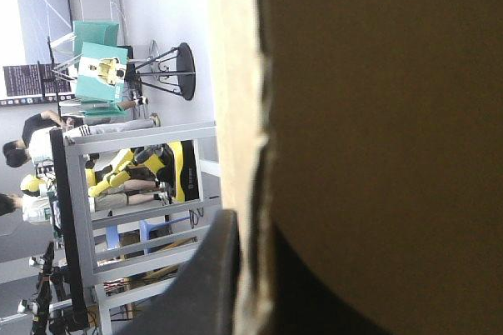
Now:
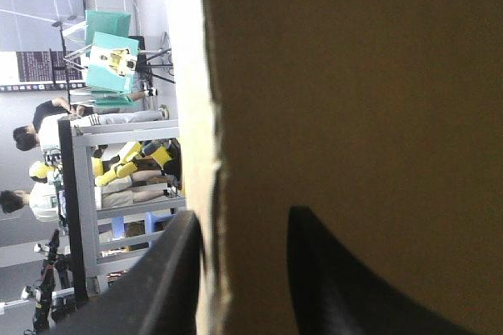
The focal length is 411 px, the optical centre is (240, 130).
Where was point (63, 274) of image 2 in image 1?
[59, 287]
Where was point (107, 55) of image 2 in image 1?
[95, 65]
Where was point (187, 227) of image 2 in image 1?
on the gripper
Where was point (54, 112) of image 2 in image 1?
[43, 126]
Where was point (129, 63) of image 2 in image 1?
[118, 72]
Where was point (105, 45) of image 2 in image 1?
[93, 55]
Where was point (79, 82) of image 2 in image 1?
[68, 94]
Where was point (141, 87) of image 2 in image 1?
[130, 97]
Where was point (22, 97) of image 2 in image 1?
[10, 112]
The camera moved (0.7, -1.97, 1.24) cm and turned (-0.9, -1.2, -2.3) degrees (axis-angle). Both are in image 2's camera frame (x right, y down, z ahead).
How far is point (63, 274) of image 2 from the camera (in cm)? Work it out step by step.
Same point in image 1: (59, 287)
Lens distortion: small
Without the rotation = (59, 287) rotated by (0.9, 1.2, 2.3) degrees = (64, 271)
Parallax in y = 271 - 274 = -3 px, too small to triangulate
Depth by eye ≈ 260.2 cm
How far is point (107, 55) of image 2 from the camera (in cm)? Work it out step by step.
Same point in image 1: (95, 65)
Lens distortion: small
Without the rotation = (95, 65) rotated by (0.9, 1.2, 2.3) degrees = (107, 53)
Parallax in y = 53 - 55 = -2 px, too small to triangulate
Depth by eye ≈ 410.8 cm
